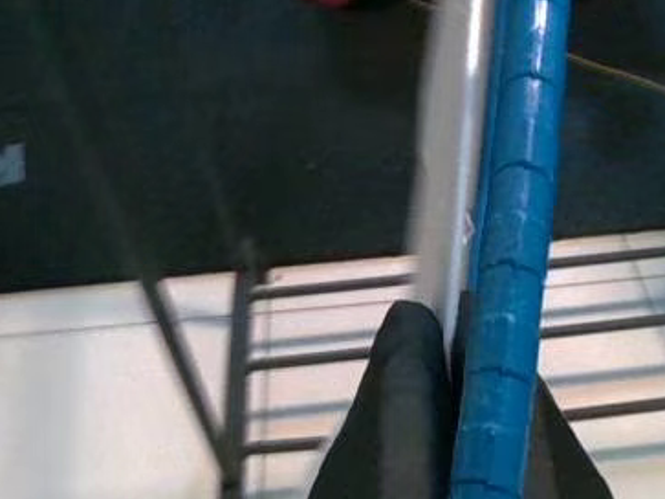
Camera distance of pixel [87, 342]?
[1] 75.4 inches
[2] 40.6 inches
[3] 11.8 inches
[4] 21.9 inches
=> 2
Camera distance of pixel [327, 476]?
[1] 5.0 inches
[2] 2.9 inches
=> 2
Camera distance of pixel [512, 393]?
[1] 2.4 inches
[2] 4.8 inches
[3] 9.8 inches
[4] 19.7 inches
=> 1
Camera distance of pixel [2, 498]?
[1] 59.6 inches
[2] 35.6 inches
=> 2
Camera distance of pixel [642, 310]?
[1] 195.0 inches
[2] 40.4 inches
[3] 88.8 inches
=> 2
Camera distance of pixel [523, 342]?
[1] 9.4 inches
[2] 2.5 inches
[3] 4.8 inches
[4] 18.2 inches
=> 2
